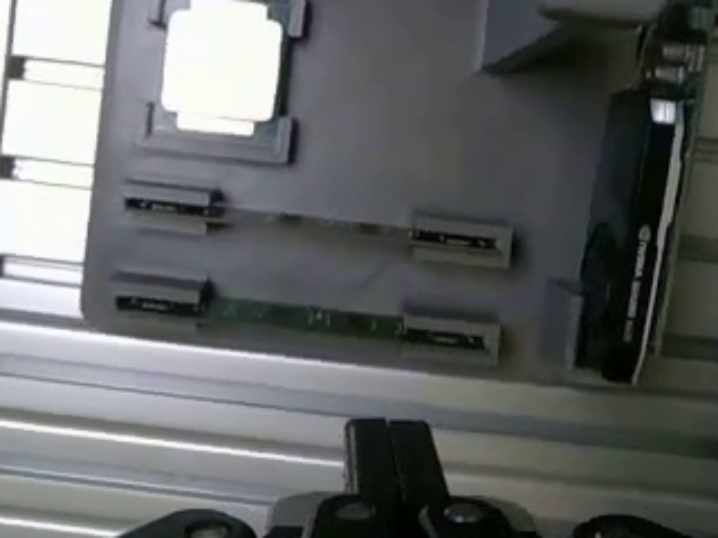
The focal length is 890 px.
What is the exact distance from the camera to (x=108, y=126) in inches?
13.22

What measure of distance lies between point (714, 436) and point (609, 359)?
0.350 feet

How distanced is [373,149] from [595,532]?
0.795 feet

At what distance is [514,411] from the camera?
359mm

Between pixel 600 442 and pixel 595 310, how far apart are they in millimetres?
86

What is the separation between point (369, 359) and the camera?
355mm

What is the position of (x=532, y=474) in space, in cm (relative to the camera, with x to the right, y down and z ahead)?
(6.9, 8.1, 36.1)

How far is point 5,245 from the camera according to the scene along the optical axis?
34.6 centimetres

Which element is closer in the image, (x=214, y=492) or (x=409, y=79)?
(x=409, y=79)

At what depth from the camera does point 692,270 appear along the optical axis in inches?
13.99

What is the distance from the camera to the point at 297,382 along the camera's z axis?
35.5cm

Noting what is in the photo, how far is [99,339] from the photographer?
1.155 feet

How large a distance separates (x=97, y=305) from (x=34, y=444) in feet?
0.211

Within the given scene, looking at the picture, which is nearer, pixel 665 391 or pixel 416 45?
pixel 416 45

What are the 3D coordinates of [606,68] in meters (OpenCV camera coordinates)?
(0.095, -0.077, 0.336)

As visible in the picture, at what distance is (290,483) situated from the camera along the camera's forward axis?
0.361 meters

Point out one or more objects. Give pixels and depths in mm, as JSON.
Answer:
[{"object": "tray", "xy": [344, 95], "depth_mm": 335}, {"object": "ram", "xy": [310, 314], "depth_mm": 346}]

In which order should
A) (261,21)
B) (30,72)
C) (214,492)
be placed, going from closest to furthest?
(261,21), (30,72), (214,492)
